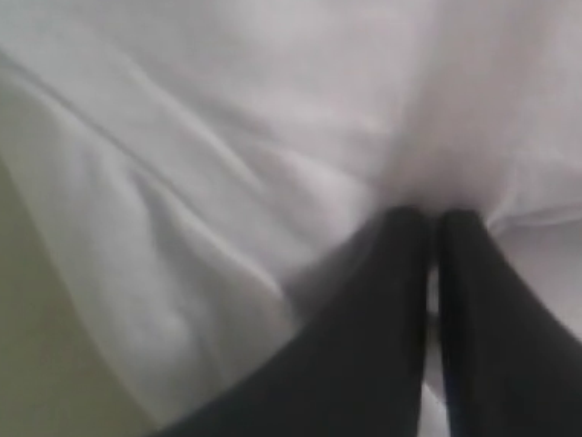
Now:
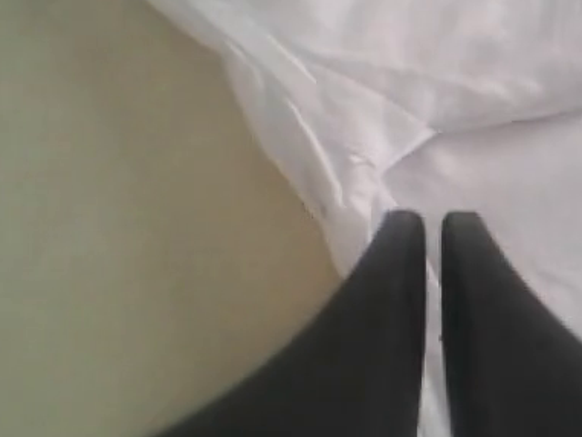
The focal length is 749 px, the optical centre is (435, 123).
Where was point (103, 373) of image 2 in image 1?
out of view
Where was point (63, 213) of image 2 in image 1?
out of view
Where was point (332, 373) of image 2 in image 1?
on the gripper
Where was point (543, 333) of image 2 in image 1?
on the gripper
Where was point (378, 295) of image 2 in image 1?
on the gripper
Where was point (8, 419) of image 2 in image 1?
out of view
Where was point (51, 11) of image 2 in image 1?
out of view
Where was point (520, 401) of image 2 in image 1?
on the gripper
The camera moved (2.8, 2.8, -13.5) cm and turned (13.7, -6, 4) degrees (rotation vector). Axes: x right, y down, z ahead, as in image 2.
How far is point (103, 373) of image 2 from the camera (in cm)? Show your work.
Match in image 1: out of view, so can't triangulate
Estimated depth ≈ 23.6 cm
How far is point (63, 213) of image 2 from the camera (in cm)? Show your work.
Match in image 1: out of view, so can't triangulate
Estimated depth ≈ 24.4 cm
